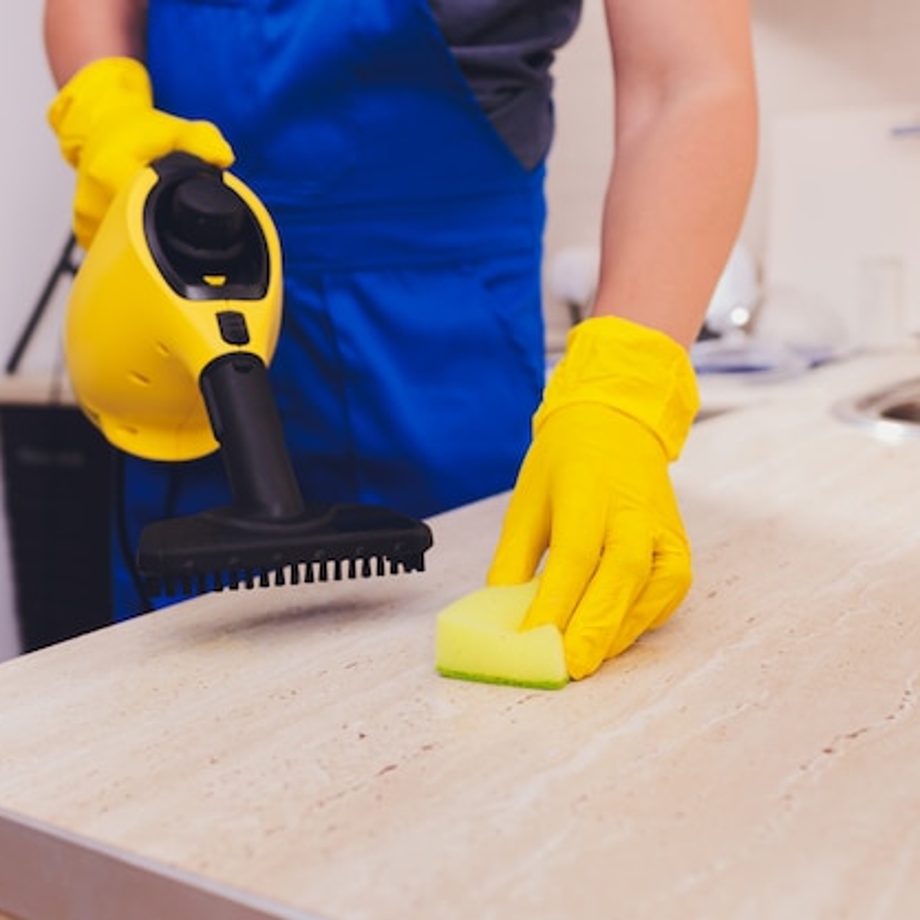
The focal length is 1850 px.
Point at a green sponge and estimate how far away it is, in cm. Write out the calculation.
Location: (499, 640)
Opposite edges: (437, 618), (565, 662)
Apparent size = √((565 − 437)² + (662 − 618)²) = 135 px
True size ≈ 7.6 cm
Depth = focal length × true size ÷ apparent size = 1850 × 7.6 ÷ 135 = 104.1 cm
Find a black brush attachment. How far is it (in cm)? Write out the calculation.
Location: (268, 510)
Opposite edges: (199, 384), (422, 570)
Apparent size = √((422 − 199)² + (570 − 384)²) = 290 px
True size ≈ 17.5 cm
Depth = focal length × true size ÷ apparent size = 1850 × 17.5 ÷ 290 = 111.6 cm
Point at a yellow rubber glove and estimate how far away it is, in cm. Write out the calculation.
Location: (603, 493)
Opposite edges: (576, 678), (625, 321)
Apparent size = √((625 − 576)² + (678 − 321)²) = 360 px
True size ≈ 22.2 cm
Depth = focal length × true size ÷ apparent size = 1850 × 22.2 ÷ 360 = 114.1 cm
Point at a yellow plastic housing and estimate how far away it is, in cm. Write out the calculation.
Location: (155, 334)
Opposite edges: (140, 455), (155, 173)
Apparent size = √((155 − 140)² + (455 − 173)²) = 282 px
True size ≈ 19.0 cm
Depth = focal length × true size ÷ apparent size = 1850 × 19.0 ÷ 282 = 124.6 cm
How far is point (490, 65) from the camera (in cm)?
143.4
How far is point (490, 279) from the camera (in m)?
1.50
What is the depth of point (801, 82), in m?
2.58
